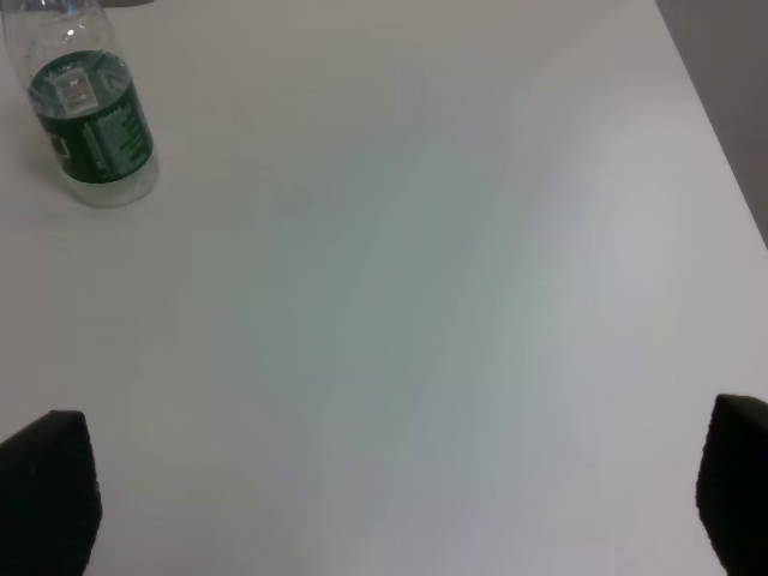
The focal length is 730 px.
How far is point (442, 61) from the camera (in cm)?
56.9
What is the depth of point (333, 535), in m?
0.334
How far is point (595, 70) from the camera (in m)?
0.577
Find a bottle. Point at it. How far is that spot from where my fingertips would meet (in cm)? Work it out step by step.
Where the fingertips would meet: at (401, 470), depth ≈ 12.0 cm
Bottle: at (73, 72), depth ≈ 36.6 cm
Ahead = object depth - fingertip depth = 36.6 - 12.0 = 24.6 cm
Right of the fingertips ≈ -15.8 cm
Down from the fingertips ≈ -13.7 cm
Straight-line distance = √(ahead² + right² + down²) = √(24.6² + (-15.8)² + (-13.7)²) = 32.3 cm
